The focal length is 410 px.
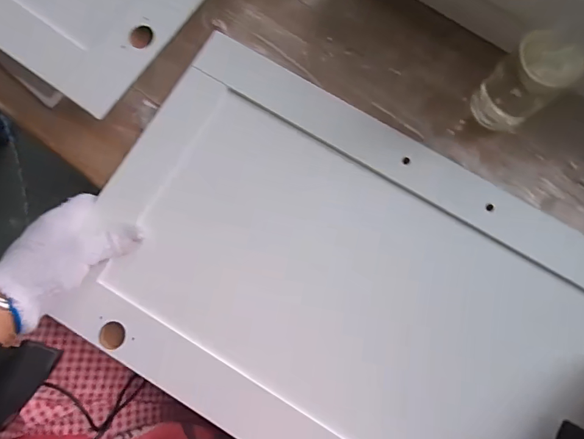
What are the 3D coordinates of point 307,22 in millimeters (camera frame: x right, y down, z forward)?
(19, -229, 465)

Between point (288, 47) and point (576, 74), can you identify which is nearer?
point (576, 74)

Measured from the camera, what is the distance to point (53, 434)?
0.432 meters

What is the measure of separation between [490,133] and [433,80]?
0.086 meters

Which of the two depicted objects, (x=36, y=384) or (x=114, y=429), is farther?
(x=114, y=429)

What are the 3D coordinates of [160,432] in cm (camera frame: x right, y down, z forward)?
(-13.9, 22.5, 44.4)

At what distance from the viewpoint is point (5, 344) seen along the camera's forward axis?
0.342 m

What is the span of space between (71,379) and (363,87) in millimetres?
440

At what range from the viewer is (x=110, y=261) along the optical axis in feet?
1.345

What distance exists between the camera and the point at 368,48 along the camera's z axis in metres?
0.448

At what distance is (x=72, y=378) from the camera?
17.31 inches

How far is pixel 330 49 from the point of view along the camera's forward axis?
0.452m

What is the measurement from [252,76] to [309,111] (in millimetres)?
72

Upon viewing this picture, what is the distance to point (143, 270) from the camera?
42.7 cm

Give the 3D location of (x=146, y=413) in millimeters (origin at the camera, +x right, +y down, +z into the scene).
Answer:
(-163, 216, 469)

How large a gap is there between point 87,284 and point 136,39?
0.800 feet

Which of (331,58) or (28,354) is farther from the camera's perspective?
(331,58)

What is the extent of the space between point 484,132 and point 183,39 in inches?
13.80

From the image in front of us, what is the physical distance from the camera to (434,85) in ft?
1.476

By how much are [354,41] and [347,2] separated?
0.052 metres

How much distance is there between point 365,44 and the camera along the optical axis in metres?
0.449
